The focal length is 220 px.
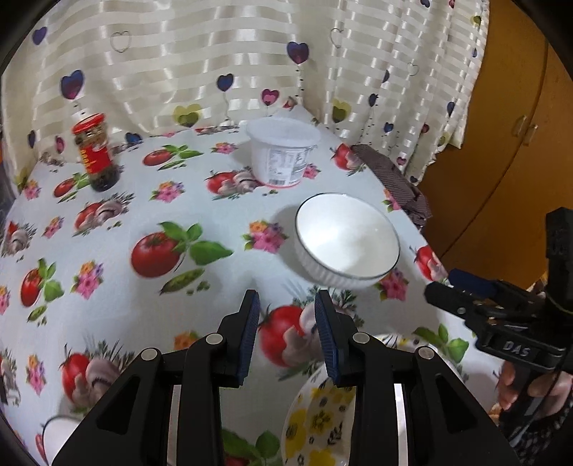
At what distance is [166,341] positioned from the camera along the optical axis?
0.577 ft

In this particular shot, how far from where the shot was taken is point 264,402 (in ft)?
0.515

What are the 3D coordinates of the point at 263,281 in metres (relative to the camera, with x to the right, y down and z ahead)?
(-0.023, 0.044, 0.239)

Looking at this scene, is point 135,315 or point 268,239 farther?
point 268,239

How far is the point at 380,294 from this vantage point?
24.7 centimetres

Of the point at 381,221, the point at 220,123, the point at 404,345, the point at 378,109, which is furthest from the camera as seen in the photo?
the point at 378,109

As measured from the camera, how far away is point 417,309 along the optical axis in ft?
0.782

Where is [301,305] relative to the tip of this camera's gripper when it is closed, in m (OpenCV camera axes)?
(0.018, 0.034, 0.095)

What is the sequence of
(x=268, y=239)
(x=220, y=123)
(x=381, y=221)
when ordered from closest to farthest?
(x=381, y=221) → (x=268, y=239) → (x=220, y=123)

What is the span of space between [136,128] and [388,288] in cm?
58.6

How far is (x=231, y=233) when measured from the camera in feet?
0.903

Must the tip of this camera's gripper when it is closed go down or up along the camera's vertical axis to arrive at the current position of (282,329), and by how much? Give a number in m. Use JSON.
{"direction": "down", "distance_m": 0.054}

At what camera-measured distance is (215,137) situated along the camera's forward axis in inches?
17.63

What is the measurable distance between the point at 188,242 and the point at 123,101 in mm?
372

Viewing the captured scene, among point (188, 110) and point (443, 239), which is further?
point (443, 239)

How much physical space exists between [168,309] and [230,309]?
0.067 m

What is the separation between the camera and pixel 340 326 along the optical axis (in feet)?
0.275

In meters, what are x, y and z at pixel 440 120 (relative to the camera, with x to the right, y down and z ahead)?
(0.569, -0.439, 0.566)

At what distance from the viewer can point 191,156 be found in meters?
0.384

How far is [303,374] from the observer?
0.588ft

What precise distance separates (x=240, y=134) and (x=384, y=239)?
1.337 ft

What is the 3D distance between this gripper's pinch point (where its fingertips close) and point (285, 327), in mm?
93

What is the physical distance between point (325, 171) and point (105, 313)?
0.416 metres

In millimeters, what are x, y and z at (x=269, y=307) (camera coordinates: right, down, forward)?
(-16, 69, 219)

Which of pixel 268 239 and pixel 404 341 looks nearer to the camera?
pixel 404 341

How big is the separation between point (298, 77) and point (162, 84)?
33.5cm

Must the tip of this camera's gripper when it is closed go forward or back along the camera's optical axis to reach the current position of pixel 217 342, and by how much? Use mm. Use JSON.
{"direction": "back", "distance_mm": 53}
